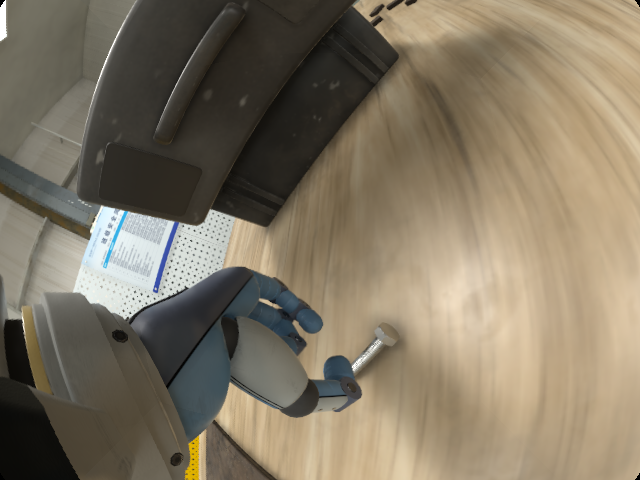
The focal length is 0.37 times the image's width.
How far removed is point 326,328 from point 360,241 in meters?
0.090

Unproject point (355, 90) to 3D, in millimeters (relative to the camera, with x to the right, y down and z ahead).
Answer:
(53, -223, 306)

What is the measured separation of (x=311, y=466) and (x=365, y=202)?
0.899ft

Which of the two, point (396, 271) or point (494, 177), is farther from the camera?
point (396, 271)

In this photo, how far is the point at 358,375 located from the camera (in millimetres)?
168

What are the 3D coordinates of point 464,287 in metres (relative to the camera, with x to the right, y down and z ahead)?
(0.092, 0.030, 0.130)

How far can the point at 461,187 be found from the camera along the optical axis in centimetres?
15.4

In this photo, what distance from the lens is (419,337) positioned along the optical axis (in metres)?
0.143

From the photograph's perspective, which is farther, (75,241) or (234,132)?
(75,241)

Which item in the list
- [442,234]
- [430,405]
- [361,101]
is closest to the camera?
[430,405]

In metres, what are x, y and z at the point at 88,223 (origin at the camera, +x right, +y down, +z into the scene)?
(-2.266, -0.161, 1.549)

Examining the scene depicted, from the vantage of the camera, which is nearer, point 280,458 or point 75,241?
point 280,458

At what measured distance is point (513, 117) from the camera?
125 mm

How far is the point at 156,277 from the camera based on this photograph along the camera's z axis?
4.504 feet

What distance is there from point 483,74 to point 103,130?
39.4cm

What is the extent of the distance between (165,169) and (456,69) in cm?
35.2

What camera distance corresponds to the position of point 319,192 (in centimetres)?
32.3

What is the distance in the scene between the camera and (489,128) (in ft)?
0.467

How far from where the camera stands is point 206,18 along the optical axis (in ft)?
0.455

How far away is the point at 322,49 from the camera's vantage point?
253 millimetres

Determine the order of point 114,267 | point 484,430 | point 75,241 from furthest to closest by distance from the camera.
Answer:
point 75,241 > point 114,267 > point 484,430

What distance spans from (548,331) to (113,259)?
188.8cm

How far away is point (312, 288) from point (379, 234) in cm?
9.9
